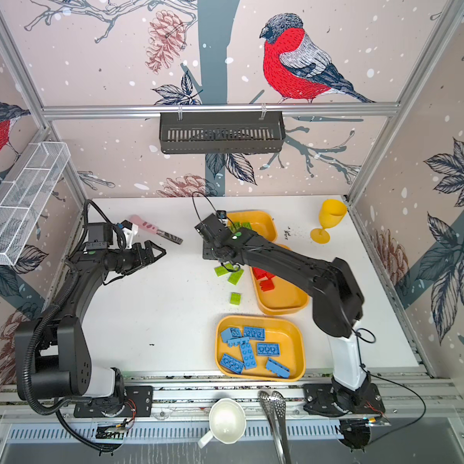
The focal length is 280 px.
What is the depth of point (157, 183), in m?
1.239
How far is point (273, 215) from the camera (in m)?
1.196
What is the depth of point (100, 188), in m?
1.251
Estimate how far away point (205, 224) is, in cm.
71.5
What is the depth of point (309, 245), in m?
1.090
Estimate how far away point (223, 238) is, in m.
0.714
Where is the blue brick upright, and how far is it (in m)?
(249, 360), 0.799 m
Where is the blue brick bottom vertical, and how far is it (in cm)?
(235, 342), 82.3 cm
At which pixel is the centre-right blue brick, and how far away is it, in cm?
(265, 349), 81.3 cm
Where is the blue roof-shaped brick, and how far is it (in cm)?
(227, 333), 83.1 cm
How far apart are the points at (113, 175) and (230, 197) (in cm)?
52.5
